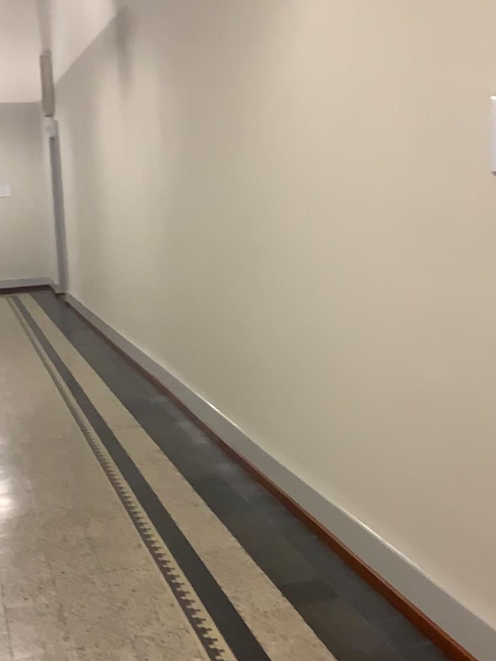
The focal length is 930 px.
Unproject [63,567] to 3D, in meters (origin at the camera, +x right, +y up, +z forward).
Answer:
(-0.76, -0.98, 3.83)

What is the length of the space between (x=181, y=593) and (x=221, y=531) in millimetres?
609

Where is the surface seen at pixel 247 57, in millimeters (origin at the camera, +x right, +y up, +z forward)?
(-1, 1355, 4600)

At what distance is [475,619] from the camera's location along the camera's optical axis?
2.89 metres

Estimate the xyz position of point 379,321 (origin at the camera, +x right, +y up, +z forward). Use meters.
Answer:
(0.48, 0.03, 3.41)

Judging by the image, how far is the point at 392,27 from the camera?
314cm

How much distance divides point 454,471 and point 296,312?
137 cm

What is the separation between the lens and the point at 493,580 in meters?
2.81

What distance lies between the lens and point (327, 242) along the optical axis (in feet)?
12.5

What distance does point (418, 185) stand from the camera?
3052 millimetres

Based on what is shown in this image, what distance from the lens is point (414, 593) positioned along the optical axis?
3.28 metres

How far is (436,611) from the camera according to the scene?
123 inches

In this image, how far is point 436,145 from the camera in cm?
292

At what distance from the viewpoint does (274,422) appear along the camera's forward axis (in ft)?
15.1
